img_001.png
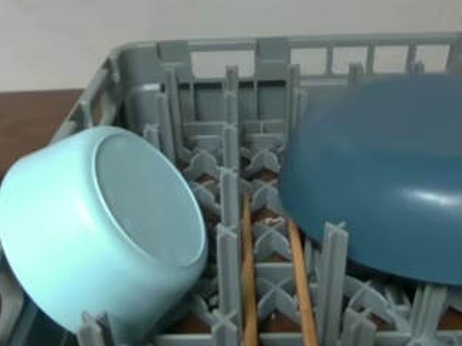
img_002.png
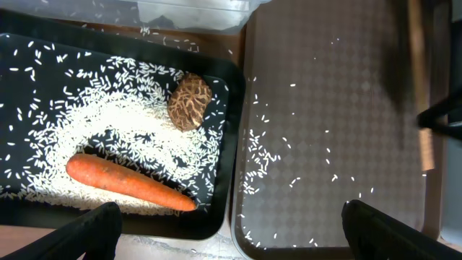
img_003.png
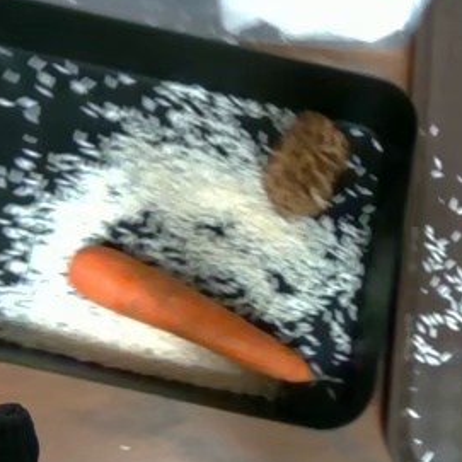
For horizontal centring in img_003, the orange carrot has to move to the right.
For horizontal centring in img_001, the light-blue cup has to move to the right.
